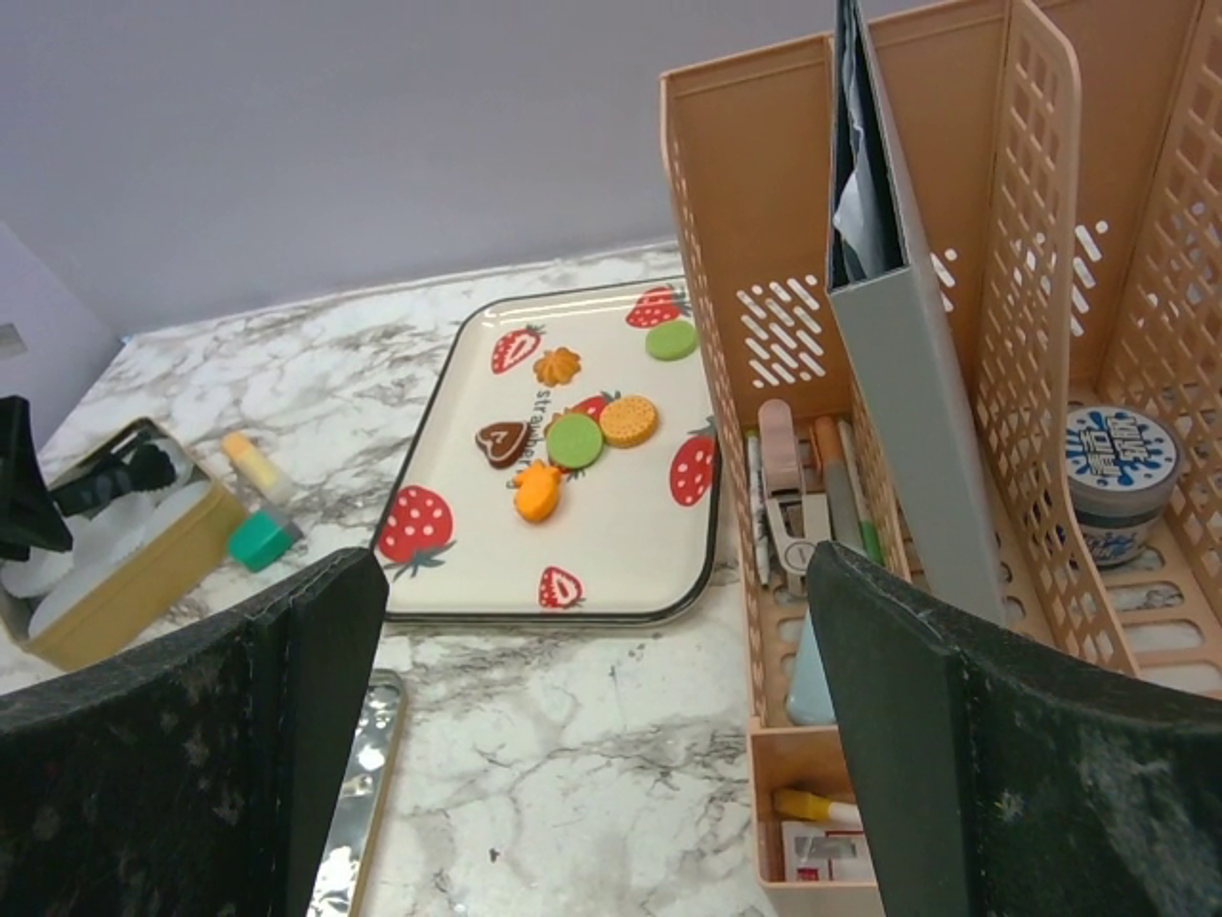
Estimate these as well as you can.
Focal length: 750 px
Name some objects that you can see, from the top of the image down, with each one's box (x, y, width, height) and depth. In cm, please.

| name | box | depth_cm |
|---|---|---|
| orange plastic organizer | [663, 0, 559, 917] | 29.7 |
| grey binder | [829, 0, 175, 625] | 17.5 |
| strawberry print tray | [372, 279, 348, 346] | 52.8 |
| green round disc | [645, 319, 52, 42] | 64.7 |
| orange round cookie | [600, 395, 59, 52] | 58.9 |
| round jar | [1065, 405, 117, 164] | 38.4 |
| green round disc | [546, 413, 57, 57] | 59.1 |
| cardboard box | [0, 418, 246, 253] | 59.4 |
| brown heart cookie | [475, 422, 56, 46] | 61.5 |
| yellow glue stick | [221, 432, 75, 72] | 68.7 |
| orange toy | [514, 460, 47, 63] | 56.1 |
| yellow glue stick | [773, 789, 88, 38] | 36.2 |

